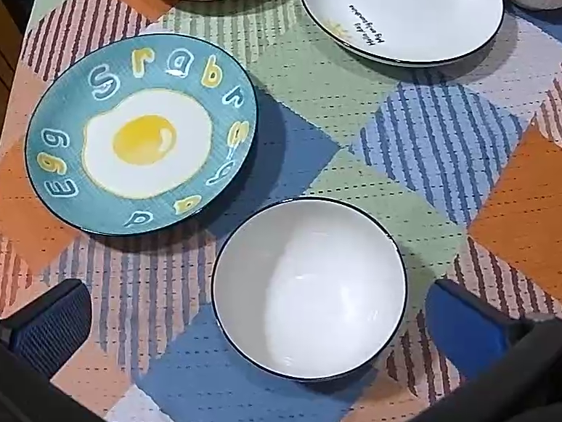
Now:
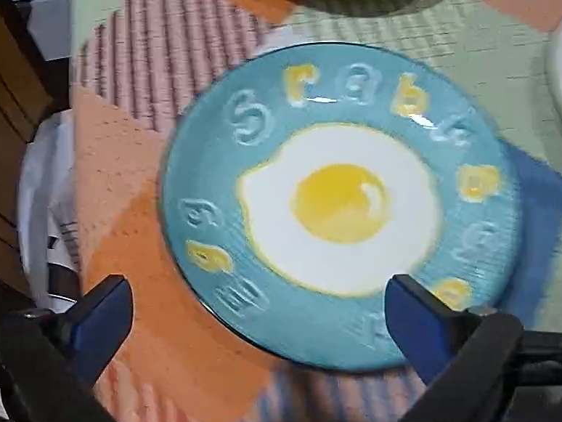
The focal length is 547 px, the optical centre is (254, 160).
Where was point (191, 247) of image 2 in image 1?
[41, 156]
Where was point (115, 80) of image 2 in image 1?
[40, 56]
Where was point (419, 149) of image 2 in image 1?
[210, 109]
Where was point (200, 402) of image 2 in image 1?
[29, 251]
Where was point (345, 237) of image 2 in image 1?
[140, 162]
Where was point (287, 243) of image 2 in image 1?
[104, 162]
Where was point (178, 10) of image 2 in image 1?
[93, 10]
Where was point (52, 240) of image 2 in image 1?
hidden
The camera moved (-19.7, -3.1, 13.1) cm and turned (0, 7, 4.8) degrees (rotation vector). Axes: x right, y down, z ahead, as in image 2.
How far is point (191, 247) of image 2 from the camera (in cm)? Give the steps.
In image 1: (41, 156)
Lens distortion: too large to triangulate
Depth by eye ≈ 27.5 cm
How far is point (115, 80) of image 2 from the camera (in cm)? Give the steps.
In image 1: (40, 56)
Lens distortion: too large to triangulate
Depth by eye ≈ 36.5 cm
